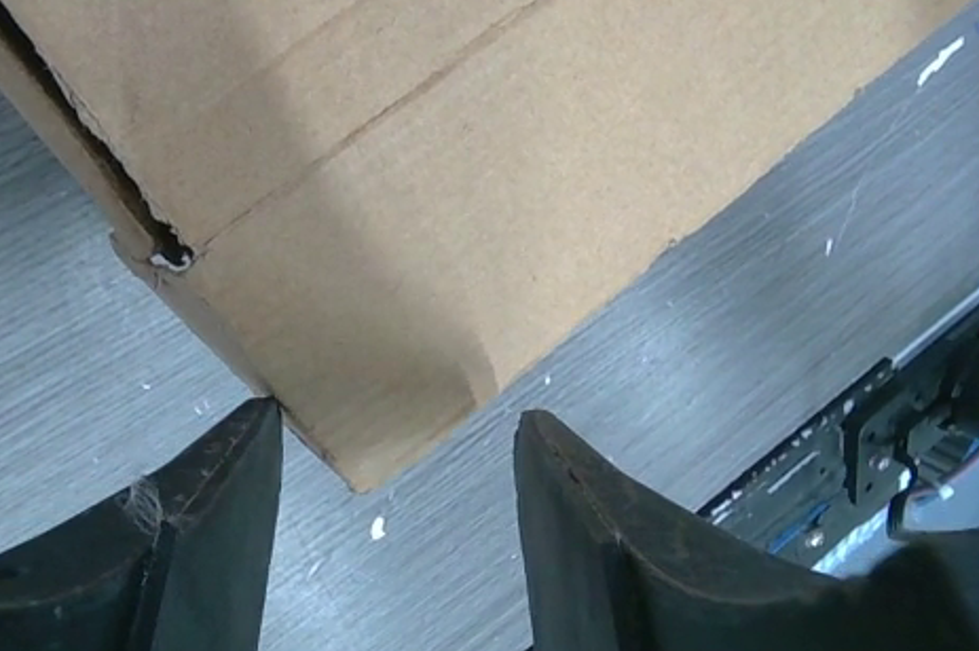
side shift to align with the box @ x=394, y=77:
0.1 cm to the right
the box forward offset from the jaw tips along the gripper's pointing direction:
2.4 cm
